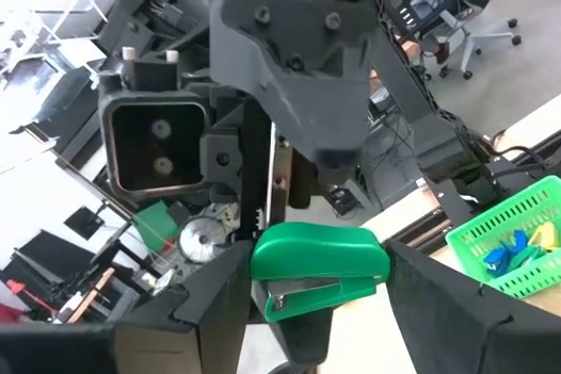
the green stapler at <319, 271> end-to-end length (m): 0.035
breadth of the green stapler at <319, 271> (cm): 2.4
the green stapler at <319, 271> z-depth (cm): 9.2
